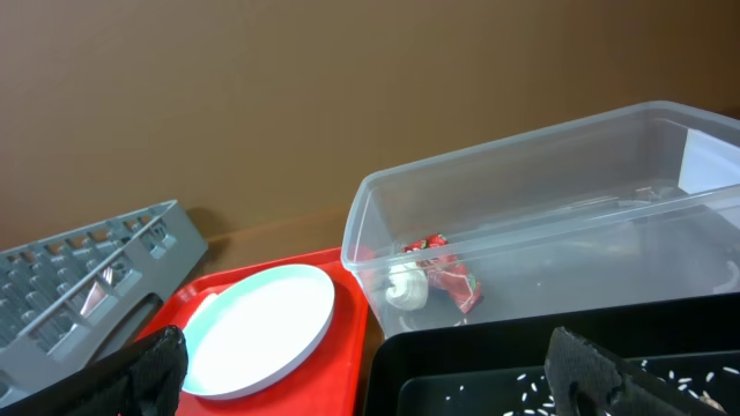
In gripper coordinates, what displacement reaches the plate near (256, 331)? left: 5 inches, then down: 9 inches, then forward: 10 inches
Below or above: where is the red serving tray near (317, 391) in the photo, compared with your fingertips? below
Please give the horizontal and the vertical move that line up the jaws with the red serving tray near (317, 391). left: 2 inches, then down: 8 inches
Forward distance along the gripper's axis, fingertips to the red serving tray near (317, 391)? approx. 6 inches
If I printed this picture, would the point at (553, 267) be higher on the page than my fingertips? yes
